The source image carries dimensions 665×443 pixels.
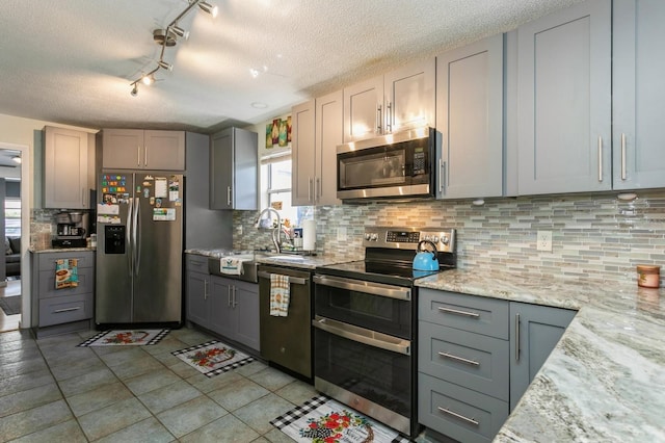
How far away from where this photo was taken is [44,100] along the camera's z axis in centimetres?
327

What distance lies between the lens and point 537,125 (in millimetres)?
1763

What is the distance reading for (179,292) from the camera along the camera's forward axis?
3.88m

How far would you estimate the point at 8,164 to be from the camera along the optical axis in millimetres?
6406

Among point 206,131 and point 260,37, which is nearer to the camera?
point 260,37

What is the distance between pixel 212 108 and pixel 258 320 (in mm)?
2157

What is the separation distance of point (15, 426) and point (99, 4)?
2437mm

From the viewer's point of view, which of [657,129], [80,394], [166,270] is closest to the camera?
[657,129]

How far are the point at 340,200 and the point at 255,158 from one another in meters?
1.74

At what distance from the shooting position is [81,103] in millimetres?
3342

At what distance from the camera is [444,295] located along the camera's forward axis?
178cm

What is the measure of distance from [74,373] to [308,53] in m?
3.02

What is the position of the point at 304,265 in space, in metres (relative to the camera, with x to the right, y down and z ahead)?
(-0.20, 0.32, 2.49)

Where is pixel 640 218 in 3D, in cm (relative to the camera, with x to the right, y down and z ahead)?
(155, -1, 173)

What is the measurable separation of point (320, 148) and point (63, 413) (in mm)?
2484

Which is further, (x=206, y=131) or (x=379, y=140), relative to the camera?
(x=206, y=131)

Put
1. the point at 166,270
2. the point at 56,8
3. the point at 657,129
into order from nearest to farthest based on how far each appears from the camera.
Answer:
the point at 657,129, the point at 56,8, the point at 166,270

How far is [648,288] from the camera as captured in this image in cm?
162

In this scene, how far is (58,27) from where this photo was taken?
6.75ft

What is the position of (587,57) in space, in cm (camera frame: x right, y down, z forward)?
(120, -77, 162)

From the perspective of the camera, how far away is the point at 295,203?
3033mm

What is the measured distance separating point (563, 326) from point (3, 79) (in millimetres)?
4186

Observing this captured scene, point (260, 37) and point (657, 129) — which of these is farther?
point (260, 37)
